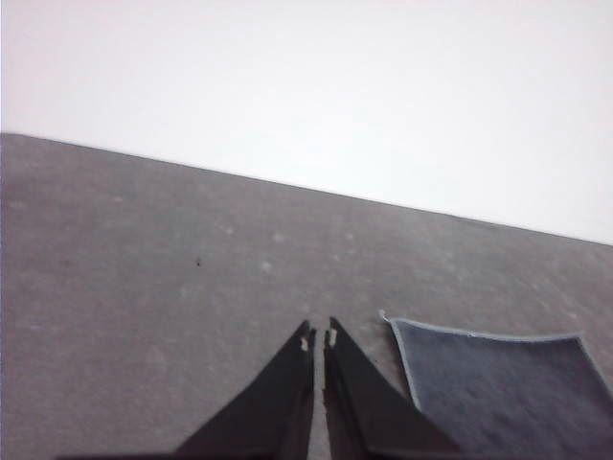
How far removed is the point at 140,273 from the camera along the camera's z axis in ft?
1.469

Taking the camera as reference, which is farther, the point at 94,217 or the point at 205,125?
the point at 205,125

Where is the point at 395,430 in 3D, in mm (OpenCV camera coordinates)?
(13, 34, 74)

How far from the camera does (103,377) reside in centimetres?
33.0

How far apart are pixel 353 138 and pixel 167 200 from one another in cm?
32.2

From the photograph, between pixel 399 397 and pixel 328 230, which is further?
pixel 328 230

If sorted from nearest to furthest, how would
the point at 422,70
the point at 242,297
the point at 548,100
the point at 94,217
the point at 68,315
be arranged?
the point at 68,315, the point at 242,297, the point at 94,217, the point at 422,70, the point at 548,100

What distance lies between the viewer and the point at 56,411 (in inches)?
11.65

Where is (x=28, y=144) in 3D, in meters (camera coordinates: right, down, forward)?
(-0.428, -0.125, 0.643)

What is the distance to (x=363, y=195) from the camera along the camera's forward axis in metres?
0.795

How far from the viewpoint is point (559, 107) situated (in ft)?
2.460

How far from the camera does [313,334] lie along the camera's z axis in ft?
0.371

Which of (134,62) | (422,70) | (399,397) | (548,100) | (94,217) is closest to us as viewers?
(399,397)

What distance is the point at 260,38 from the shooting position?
0.642m

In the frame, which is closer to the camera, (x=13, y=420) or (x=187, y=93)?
(x=13, y=420)

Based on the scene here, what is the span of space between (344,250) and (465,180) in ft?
1.080

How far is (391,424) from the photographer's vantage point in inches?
2.96

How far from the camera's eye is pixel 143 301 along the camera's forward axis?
0.412 metres

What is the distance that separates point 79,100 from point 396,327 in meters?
0.566

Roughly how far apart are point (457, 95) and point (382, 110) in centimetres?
12.5

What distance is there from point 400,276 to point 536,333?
0.178 meters

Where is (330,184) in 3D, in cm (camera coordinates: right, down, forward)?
(2.2, -8.0, 77.6)

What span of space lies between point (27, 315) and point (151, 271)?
11.8 centimetres
